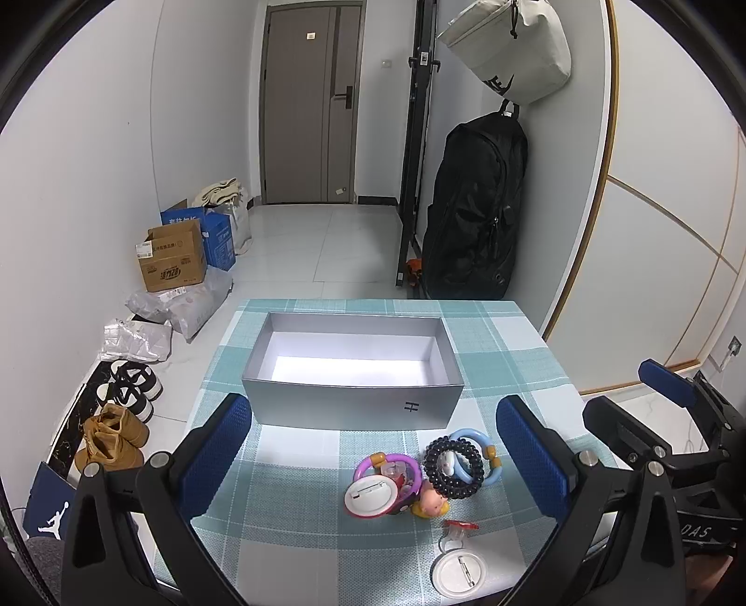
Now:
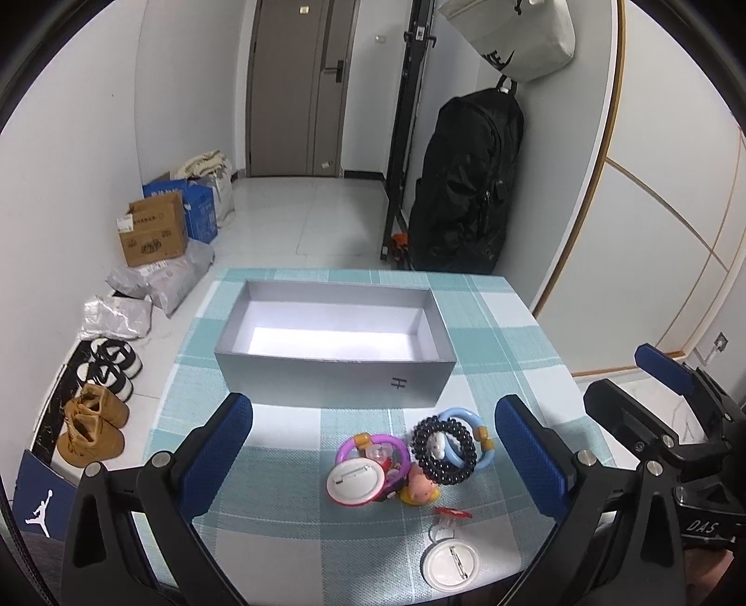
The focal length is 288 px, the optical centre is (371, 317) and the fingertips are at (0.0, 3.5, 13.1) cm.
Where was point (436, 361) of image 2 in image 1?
[446, 385]
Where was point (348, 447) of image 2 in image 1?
[364, 465]
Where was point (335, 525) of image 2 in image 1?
[351, 536]
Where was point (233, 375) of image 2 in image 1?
[259, 400]
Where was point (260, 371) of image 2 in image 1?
[284, 397]
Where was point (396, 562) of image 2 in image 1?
[407, 570]
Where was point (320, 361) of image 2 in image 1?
[338, 387]
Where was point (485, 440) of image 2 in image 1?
[493, 458]
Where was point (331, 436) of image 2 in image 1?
[349, 456]
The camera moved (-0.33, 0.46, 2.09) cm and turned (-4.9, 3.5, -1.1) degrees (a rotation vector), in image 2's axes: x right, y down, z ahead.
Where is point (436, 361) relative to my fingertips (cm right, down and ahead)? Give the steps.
Match in image 1: (446, 385)
Lens distortion: too large to triangulate
Depth by eye ≈ 20.4 cm
Right of the camera = (x − centre x) × depth ÷ focal length = (436 − 371) × 20.4 ÷ 288 = 4.6 cm
Down from the camera = (y − centre y) × depth ÷ focal length = (361 − 317) × 20.4 ÷ 288 = 3.1 cm
From the fingertips = (right, down, depth) − fingertips = (4.6, 3.1, 20.4) − (0.0, 3.5, 13.1) = (4.6, -0.4, 7.3) cm
Would closing now pinch that exact spot? no
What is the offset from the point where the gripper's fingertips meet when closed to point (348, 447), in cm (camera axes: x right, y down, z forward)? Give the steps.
Match in image 1: (364, 465)
Lens distortion: too large to triangulate
Depth by eye ≈ 19.7 cm
Right of the camera ≈ -1.8 cm
Down from the camera ≈ 9.6 cm
From the fingertips = (right, down, depth) − fingertips = (-1.8, 9.6, 19.7) − (0.0, 3.5, 13.1) = (-1.8, 6.1, 6.6) cm
Would closing now pinch that exact spot? no
